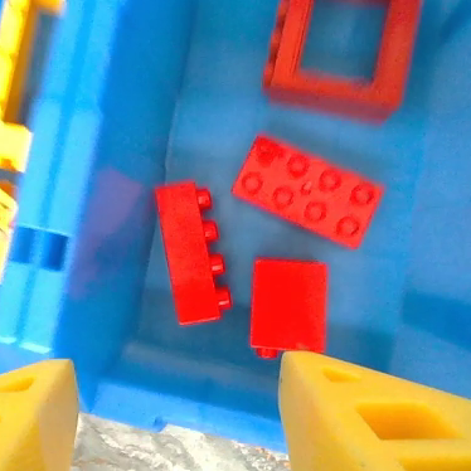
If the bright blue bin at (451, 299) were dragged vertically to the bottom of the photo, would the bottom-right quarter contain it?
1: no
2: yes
2
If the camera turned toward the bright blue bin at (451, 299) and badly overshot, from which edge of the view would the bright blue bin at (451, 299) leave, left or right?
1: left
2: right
1
